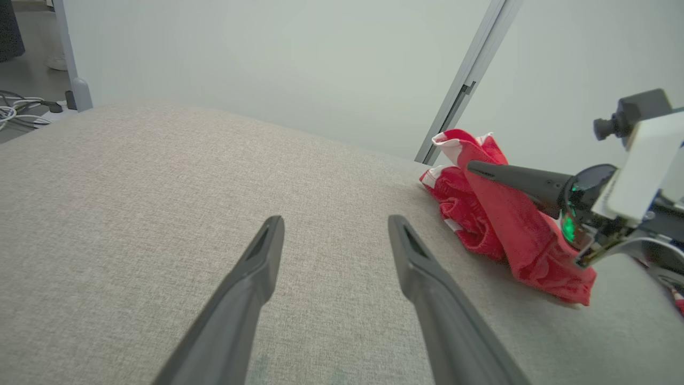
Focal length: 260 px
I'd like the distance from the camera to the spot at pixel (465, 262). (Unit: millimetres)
Approximately 268 mm
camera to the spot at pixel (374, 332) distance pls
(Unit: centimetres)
Approximately 18.7 cm
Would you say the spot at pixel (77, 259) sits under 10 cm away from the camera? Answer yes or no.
No
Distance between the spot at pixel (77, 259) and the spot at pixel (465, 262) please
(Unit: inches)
Approximately 12.8 in
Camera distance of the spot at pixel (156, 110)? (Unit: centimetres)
Approximately 38.0 cm
